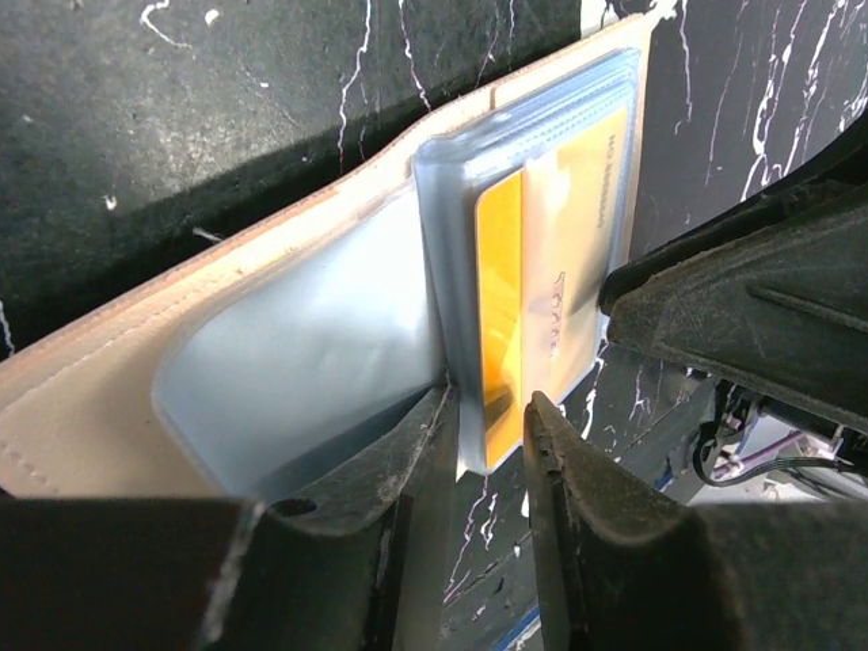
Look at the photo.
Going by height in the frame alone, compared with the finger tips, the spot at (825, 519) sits lower.
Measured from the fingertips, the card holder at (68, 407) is 8.9 centimeters away.
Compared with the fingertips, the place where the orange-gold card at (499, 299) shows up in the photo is higher.
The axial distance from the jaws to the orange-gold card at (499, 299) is 0.9 centimeters.
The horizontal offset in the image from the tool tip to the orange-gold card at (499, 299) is 0.3 centimeters to the right.
